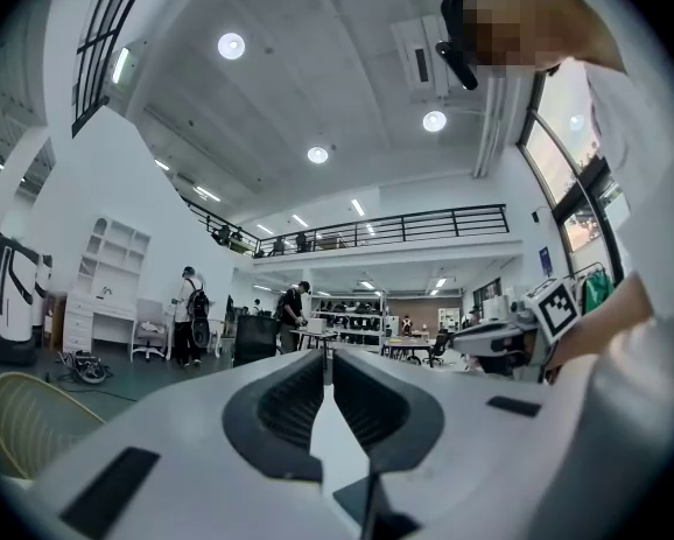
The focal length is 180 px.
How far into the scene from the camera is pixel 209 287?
10.159 feet

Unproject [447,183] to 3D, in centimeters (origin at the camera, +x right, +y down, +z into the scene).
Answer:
(317.2, -241.2, 423.7)

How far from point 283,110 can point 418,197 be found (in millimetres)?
4373

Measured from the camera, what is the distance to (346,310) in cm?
437.3

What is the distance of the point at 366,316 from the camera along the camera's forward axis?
4.110 meters

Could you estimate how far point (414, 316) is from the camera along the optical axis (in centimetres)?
648.2

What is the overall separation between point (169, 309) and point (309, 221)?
674.2 cm

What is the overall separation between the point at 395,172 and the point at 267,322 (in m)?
5.182

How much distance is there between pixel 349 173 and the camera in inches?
203.82

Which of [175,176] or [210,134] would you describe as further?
[175,176]

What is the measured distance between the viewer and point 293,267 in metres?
5.022

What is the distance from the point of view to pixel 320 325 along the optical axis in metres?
2.951

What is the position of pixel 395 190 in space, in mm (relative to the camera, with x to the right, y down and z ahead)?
(1781, -2349, 4819)

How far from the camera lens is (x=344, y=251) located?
438.3cm

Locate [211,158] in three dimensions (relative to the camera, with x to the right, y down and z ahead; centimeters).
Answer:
(-434.3, -389.8, 456.1)

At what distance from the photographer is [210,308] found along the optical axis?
3094 millimetres

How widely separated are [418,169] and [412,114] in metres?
1.549

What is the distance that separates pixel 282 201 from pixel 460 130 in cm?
636.9

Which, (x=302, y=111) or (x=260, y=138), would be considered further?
(x=260, y=138)

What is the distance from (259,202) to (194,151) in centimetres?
324.8

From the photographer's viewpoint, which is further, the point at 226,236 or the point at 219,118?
the point at 226,236
